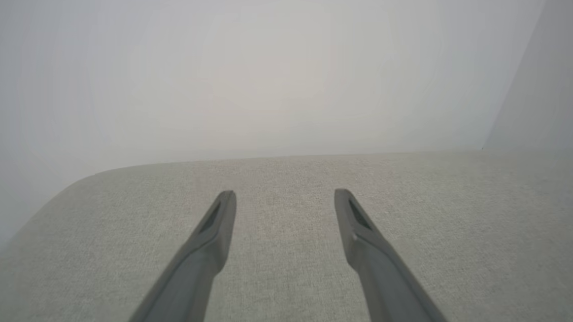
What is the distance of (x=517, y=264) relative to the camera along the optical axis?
0.761ft

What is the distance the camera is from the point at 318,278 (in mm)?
227

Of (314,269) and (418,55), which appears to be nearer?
(314,269)

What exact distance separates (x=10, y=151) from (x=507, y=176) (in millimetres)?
998

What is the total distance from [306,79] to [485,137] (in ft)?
1.88

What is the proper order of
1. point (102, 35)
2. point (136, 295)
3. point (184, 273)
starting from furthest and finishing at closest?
point (102, 35)
point (136, 295)
point (184, 273)

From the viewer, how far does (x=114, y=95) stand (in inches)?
20.76

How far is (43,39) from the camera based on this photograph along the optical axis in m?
0.46

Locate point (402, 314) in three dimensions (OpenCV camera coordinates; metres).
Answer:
(0.028, 0.037, 0.060)

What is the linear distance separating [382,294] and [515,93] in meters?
0.87

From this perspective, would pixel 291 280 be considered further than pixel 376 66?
No

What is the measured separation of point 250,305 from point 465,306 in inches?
7.04

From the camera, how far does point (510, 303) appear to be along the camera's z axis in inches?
7.95

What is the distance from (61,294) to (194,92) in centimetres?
42.5

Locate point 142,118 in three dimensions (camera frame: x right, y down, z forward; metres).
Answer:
(-0.325, -0.096, 0.558)

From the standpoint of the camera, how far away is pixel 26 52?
0.47 meters

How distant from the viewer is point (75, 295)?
0.22 metres

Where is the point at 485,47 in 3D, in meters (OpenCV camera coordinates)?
(0.485, -0.277, 0.578)

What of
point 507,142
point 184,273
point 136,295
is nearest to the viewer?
point 184,273

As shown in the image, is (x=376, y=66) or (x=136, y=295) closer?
(x=136, y=295)

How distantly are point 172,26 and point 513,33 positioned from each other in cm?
78.4

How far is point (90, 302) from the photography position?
21.5 cm

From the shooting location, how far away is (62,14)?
445mm
